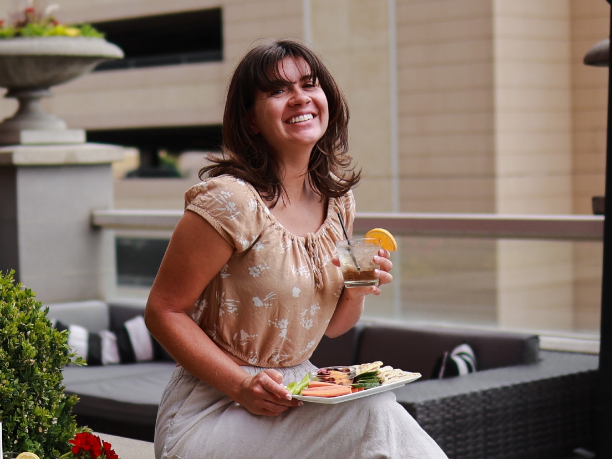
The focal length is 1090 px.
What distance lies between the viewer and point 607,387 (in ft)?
15.1

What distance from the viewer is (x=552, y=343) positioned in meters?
5.76

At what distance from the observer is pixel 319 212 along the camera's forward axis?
3099 millimetres

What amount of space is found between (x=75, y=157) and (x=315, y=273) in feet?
16.7

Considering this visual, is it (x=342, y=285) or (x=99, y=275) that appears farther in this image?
(x=99, y=275)

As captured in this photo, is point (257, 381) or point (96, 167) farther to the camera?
point (96, 167)

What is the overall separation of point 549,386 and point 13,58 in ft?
14.8

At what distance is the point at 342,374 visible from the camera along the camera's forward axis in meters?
2.86

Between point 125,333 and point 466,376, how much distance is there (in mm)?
2344

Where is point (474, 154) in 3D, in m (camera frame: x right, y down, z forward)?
(3.34, -1.50, 21.99)

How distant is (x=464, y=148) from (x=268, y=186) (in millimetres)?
19517

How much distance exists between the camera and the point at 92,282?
787 centimetres

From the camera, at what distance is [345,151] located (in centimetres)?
321

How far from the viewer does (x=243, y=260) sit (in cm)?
286

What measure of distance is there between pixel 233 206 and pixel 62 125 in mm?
5353

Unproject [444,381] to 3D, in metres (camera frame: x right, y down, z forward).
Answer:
(0.59, 0.65, 4.70)

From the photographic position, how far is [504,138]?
71.5ft

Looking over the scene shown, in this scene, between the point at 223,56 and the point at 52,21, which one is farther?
the point at 223,56

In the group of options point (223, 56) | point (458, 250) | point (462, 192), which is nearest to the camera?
point (458, 250)

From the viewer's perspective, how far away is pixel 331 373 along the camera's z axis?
2.86m

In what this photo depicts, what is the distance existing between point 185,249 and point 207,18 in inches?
1104

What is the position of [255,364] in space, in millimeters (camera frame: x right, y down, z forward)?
(-135, 363, 2924)

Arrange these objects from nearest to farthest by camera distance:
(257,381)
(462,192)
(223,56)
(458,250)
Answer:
(257,381) < (458,250) < (462,192) < (223,56)
